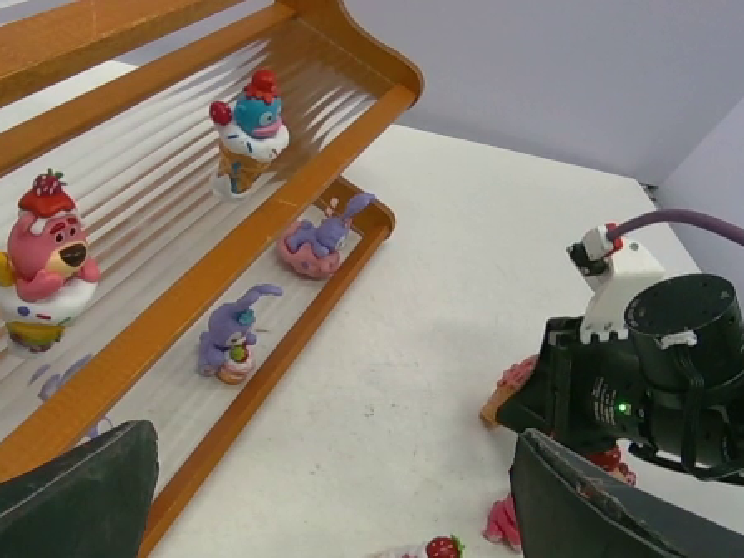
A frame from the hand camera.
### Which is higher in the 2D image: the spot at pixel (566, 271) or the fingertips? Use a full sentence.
The spot at pixel (566, 271) is higher in the 2D image.

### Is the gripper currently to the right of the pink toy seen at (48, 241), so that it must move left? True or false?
True

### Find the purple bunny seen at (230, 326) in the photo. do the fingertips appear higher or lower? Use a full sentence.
The fingertips are lower in the photo.

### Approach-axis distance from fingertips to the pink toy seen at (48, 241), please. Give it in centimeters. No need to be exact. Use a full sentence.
The approach-axis offset between the TCP and the pink toy seen at (48, 241) is 10 centimeters.

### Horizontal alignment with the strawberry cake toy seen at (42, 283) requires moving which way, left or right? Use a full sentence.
Relative to my fingers, the strawberry cake toy seen at (42, 283) is on my left.

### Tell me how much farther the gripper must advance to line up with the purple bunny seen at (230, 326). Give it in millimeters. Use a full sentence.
Along the gripper's pointing direction, the purple bunny seen at (230, 326) lies ahead of the fingertips by 234 millimeters.

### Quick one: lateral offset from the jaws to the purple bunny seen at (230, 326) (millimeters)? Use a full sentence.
With respect to the gripper tips, the lateral displacement of the purple bunny seen at (230, 326) is 86 millimeters left.

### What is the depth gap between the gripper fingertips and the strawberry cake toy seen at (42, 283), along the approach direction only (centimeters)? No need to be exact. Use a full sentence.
For the fingertips to be even with the strawberry cake toy seen at (42, 283), the arm must advance 9 centimeters.

